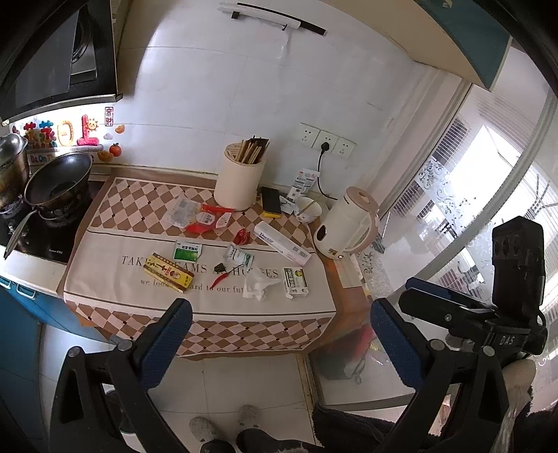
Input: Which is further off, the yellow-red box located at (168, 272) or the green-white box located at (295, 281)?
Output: green-white box
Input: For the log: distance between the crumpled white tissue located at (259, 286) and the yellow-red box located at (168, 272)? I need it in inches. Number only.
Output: 9.6
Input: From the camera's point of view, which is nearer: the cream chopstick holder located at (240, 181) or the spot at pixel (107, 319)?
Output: spot at pixel (107, 319)
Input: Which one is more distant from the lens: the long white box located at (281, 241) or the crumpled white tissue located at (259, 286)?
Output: long white box
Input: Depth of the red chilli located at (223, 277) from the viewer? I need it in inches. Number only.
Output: 21.7
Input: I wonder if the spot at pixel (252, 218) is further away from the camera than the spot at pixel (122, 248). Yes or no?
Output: yes
